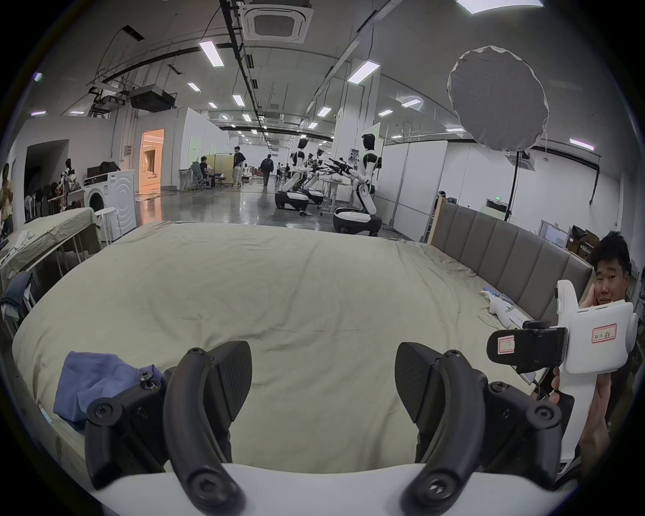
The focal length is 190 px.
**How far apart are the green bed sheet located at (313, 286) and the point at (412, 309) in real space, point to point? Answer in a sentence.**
The distance is about 301 mm.

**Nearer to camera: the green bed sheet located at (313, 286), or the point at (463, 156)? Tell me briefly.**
The green bed sheet located at (313, 286), I think.

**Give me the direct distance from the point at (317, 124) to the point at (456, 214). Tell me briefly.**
Straight line: 8013 mm.

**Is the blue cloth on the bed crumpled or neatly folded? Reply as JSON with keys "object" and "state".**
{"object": "blue cloth", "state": "crumpled"}

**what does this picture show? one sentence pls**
A fisheye view from a robot or gripper over a bed with a light green sheet, in a large indoor workspace with other robots and people in the background.

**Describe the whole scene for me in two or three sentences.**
The camera looks over a bed with a pale green sheet and a grey padded headboard, with black gripper jaws in the foreground and a crumpled blue cloth on the left of the bed. A person is at the right edge next to a white and black device. Behind the bed is a large, bright indoor space with several wheeled robots, a few people and front-loading machines that look like washers.

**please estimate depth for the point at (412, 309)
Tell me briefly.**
Maybe 513 mm.

